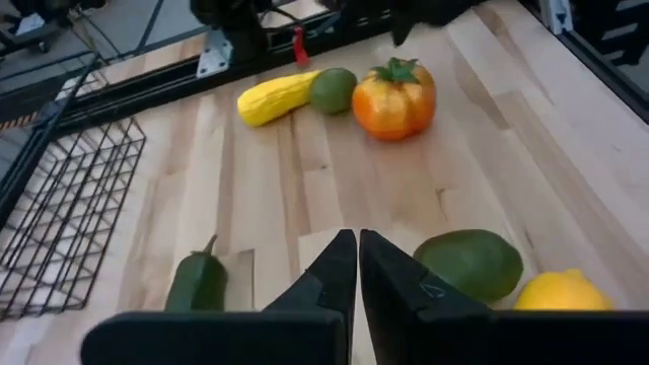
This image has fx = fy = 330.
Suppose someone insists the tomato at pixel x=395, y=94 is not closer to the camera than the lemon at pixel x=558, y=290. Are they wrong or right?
Right

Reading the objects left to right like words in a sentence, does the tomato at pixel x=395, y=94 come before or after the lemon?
Before

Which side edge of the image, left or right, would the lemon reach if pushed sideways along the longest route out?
Left

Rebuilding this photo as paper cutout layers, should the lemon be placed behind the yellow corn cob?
No

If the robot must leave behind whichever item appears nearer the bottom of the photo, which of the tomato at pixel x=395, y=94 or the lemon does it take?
The tomato

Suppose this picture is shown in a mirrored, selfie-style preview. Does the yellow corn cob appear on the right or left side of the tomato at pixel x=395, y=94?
Right

